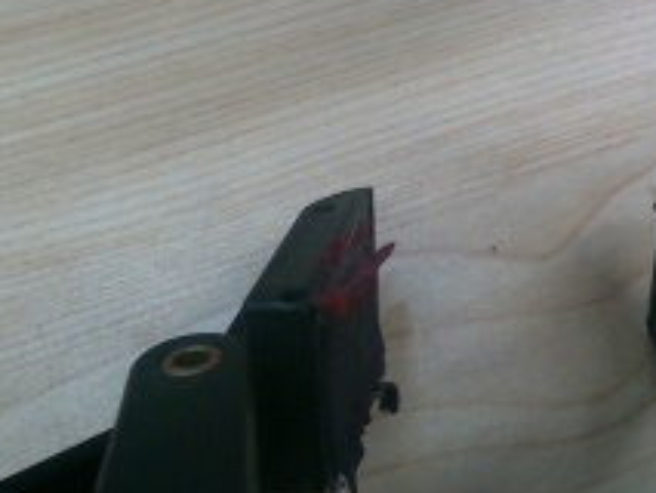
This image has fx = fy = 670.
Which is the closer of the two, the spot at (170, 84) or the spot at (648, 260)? the spot at (648, 260)
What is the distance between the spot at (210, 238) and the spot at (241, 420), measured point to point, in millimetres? 62 mm
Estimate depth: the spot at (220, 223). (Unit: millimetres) 123 mm
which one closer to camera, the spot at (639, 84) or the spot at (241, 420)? the spot at (241, 420)
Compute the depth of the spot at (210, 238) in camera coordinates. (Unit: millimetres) 122 mm
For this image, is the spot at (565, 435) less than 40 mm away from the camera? no
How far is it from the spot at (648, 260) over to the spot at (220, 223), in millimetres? 75 mm
